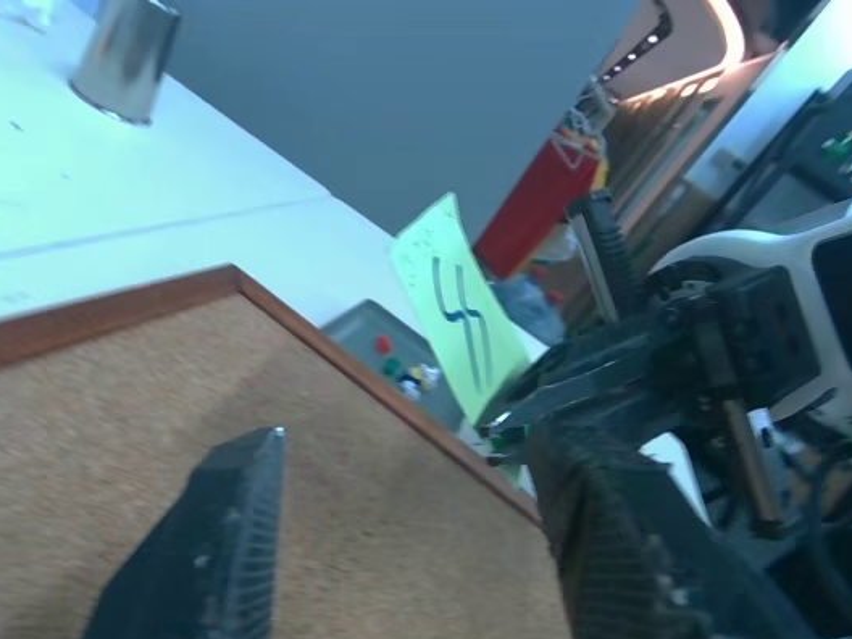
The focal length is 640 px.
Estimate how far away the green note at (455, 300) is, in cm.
18.9
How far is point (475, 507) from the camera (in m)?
0.272
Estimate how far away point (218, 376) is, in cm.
24.9
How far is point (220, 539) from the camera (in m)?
0.070
